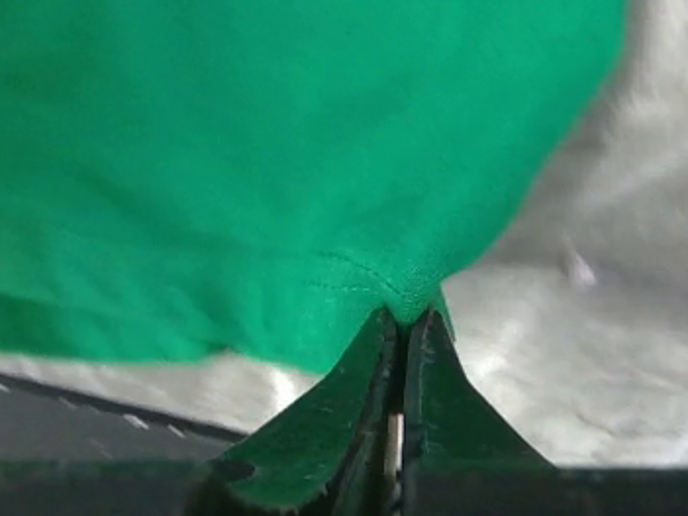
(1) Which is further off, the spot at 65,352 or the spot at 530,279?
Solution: The spot at 65,352
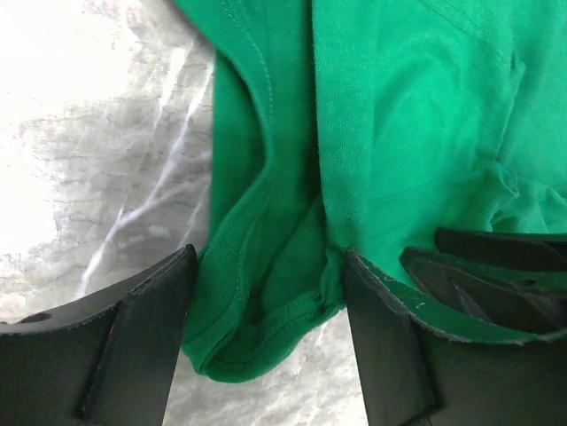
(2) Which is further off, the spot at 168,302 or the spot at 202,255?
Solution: The spot at 202,255
